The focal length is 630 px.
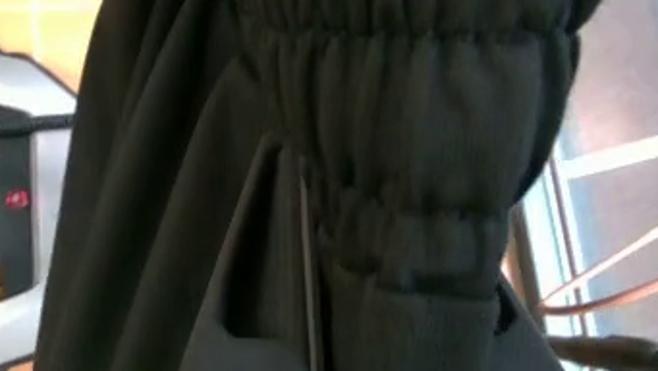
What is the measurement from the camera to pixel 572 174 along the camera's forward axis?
1354 mm

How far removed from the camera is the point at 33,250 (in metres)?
0.89

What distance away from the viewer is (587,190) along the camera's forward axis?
52.68 inches

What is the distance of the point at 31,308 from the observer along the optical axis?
32.39 inches

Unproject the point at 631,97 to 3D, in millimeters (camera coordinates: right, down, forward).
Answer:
(570, -168, 1199)

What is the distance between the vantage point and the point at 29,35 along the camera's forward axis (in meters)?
1.13

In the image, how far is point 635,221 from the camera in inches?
48.42

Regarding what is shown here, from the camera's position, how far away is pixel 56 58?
3.732 ft

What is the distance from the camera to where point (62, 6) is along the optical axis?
3.788ft

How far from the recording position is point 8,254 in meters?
0.90
